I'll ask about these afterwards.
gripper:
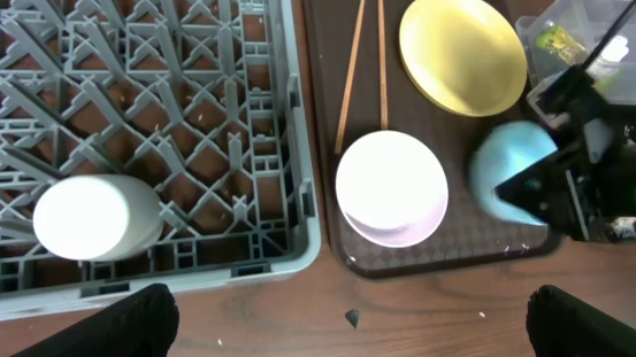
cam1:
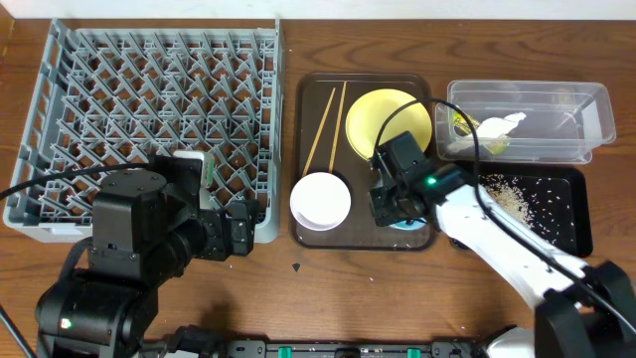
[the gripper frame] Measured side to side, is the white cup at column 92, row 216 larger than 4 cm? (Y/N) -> Y
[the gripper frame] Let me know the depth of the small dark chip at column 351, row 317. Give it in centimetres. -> 37.9 cm
